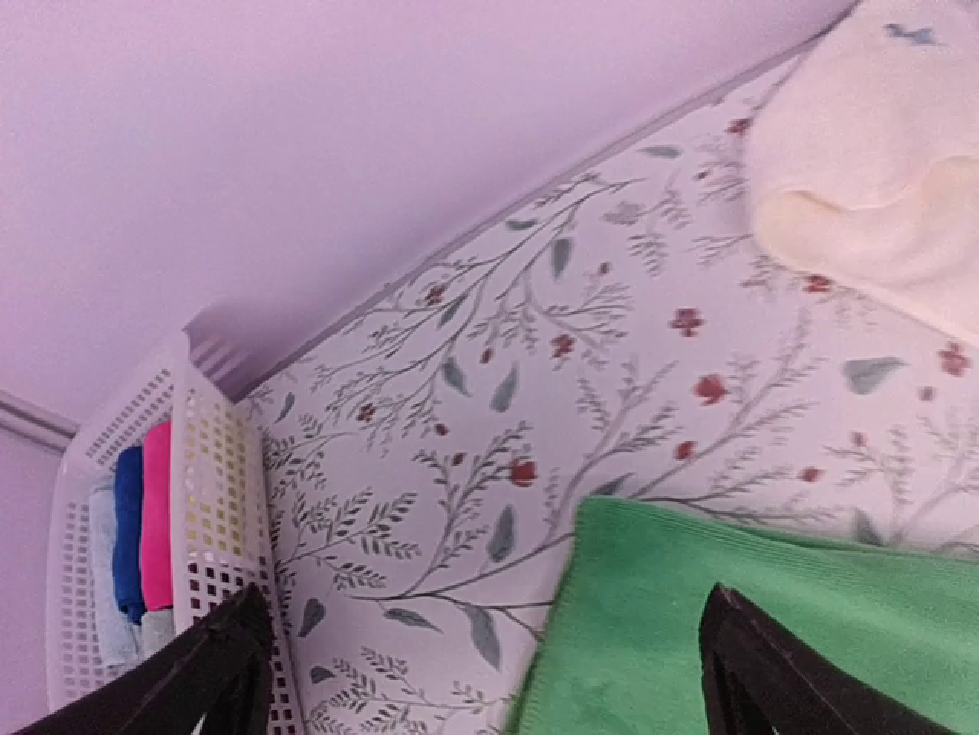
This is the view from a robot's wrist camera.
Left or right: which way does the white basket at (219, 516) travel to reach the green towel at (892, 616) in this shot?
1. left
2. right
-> 2
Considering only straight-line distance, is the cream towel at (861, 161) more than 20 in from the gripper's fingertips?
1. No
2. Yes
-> 1
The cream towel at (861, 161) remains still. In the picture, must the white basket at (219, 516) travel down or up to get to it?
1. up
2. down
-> 1
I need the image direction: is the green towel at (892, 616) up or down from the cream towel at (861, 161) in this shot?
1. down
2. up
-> 1
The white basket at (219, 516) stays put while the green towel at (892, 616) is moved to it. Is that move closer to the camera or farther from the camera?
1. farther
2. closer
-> 1
